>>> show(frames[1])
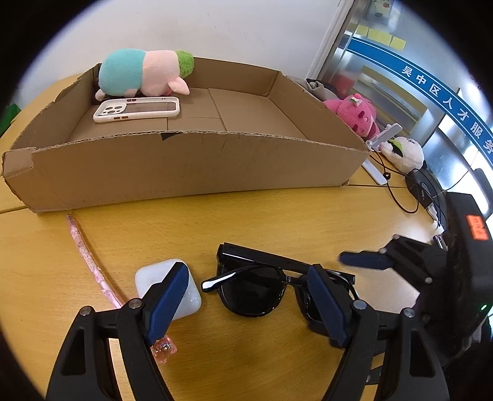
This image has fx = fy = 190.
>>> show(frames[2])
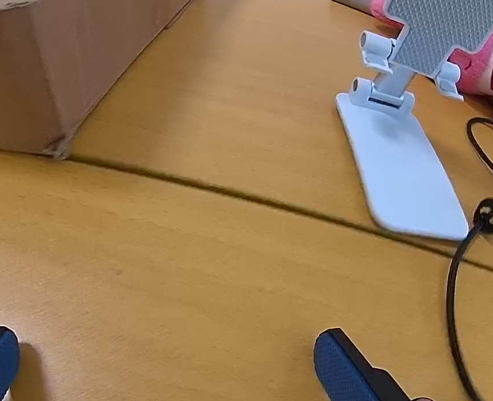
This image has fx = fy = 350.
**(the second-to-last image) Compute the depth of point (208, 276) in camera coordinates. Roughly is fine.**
Around 144 millimeters.

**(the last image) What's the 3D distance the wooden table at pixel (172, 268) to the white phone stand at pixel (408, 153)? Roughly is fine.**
147 millimeters or so.

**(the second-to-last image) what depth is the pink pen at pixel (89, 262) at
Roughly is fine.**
Depth: 107 millimeters.

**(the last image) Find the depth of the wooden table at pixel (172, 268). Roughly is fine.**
The depth is 124 millimeters.

